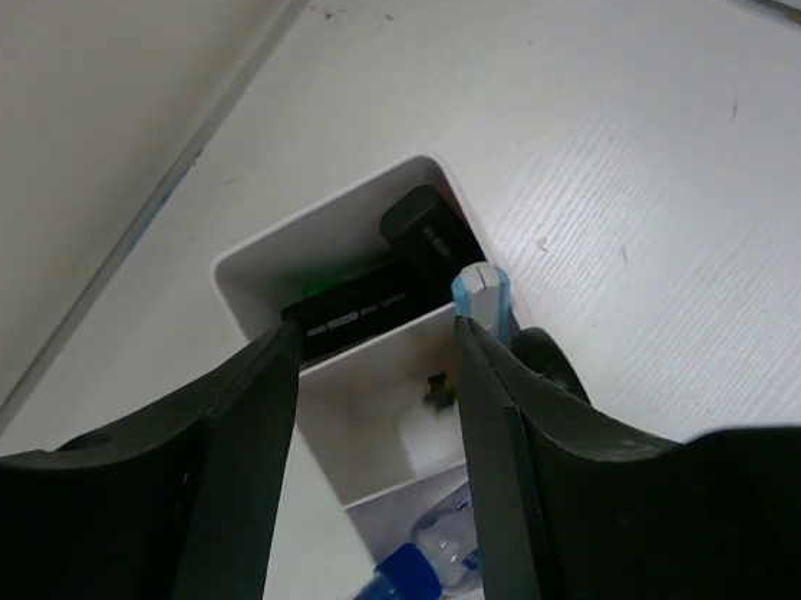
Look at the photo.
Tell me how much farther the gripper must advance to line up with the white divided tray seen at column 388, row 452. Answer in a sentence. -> Ignoring sideways offset, the white divided tray seen at column 388, row 452 is ahead of the fingertips along the gripper's axis by 29 mm.
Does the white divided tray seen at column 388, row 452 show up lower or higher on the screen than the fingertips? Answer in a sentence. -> The white divided tray seen at column 388, row 452 is lower in the 2D image.
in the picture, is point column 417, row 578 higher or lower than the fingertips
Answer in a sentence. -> In the picture, point column 417, row 578 appears lower than the fingertips.
